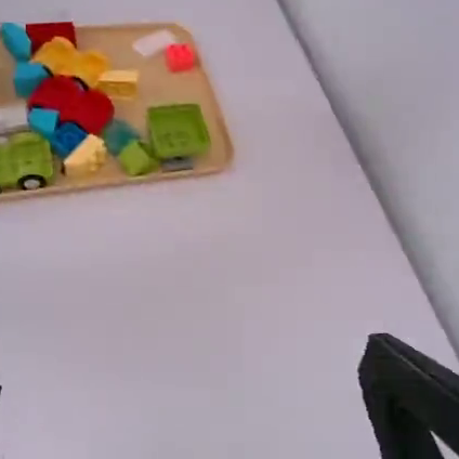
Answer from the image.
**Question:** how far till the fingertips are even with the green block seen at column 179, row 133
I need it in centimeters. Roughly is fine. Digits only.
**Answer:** 40

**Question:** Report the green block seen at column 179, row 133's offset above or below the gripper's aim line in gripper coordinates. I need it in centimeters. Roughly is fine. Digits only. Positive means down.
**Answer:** 7

